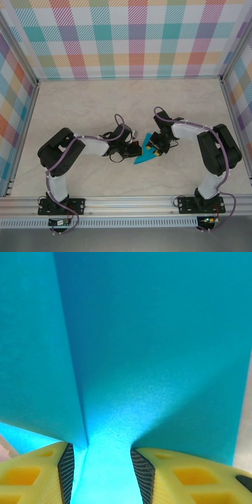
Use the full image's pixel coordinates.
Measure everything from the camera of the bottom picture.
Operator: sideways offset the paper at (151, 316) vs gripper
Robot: Roughly 1.1 centimetres to the right for the paper at (151, 316).
